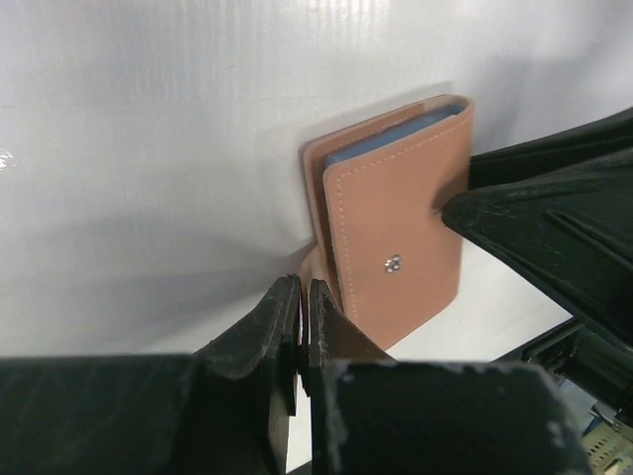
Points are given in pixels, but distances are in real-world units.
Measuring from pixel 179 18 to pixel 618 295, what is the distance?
0.164 m

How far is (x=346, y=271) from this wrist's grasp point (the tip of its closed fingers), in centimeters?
1.8

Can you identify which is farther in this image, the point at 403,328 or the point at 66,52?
the point at 403,328

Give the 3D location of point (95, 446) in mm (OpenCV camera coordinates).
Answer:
(-17, 16, 29)

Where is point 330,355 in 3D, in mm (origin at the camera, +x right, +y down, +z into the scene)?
(3, 22, 76)

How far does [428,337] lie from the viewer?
0.249 metres

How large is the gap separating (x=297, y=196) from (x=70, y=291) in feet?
0.268

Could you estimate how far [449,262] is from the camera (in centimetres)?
19.0

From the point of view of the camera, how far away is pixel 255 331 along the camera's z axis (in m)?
0.090

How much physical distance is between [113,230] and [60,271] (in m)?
0.020

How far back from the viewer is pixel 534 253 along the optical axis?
0.464ft

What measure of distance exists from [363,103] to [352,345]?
0.316 ft

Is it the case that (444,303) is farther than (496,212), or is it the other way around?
(444,303)

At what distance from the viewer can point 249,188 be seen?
0.446 feet

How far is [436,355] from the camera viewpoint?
26.5 centimetres

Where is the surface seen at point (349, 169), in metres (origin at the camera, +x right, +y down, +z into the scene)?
(0.011, -0.025, 0.133)

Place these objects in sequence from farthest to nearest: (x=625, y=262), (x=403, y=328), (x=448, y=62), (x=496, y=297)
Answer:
(x=496, y=297), (x=403, y=328), (x=448, y=62), (x=625, y=262)

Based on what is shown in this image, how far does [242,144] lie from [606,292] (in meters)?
0.136

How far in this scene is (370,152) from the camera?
13.5 centimetres

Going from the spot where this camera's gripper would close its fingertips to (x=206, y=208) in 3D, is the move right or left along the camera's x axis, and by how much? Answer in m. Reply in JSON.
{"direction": "left", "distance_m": 0.033}

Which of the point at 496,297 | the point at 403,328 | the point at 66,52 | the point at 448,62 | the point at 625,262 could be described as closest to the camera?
the point at 66,52

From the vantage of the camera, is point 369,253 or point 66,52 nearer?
point 66,52

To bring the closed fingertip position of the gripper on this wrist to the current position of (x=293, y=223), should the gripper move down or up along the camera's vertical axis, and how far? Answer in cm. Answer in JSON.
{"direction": "up", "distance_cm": 2.3}

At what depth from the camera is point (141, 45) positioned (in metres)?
0.101

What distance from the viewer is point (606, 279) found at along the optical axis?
0.131 metres

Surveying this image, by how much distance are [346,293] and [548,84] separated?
0.149m

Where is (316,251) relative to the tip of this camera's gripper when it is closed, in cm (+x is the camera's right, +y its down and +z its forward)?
(0.5, -1.2, 1.3)
